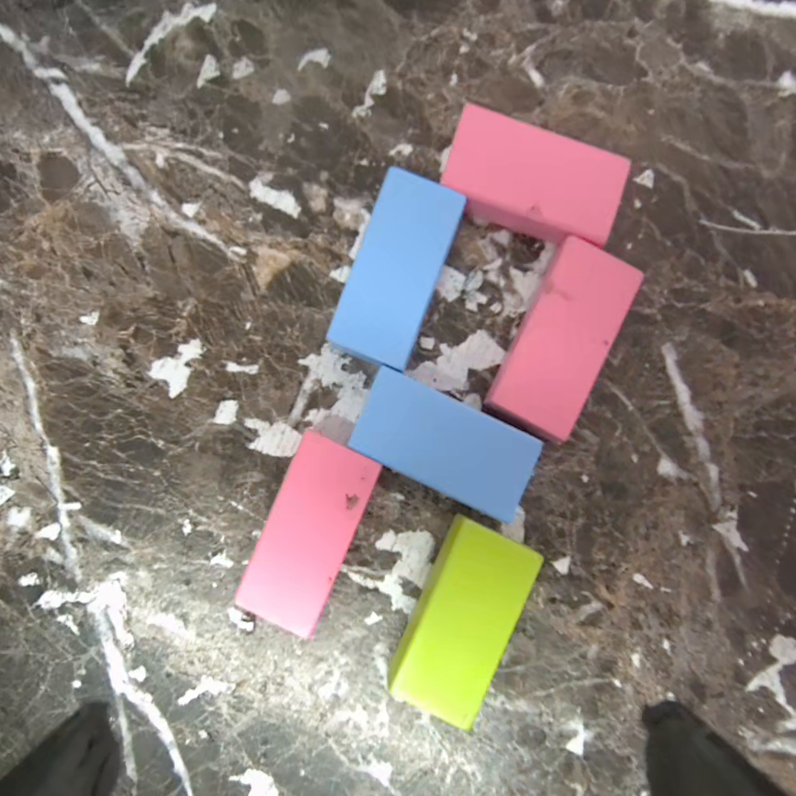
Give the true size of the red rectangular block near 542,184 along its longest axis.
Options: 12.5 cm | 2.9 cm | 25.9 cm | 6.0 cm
6.0 cm
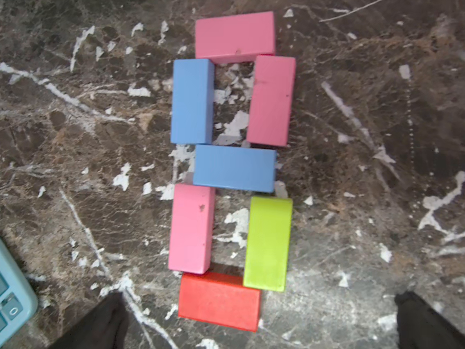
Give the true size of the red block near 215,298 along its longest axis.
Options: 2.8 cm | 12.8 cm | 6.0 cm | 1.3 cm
6.0 cm
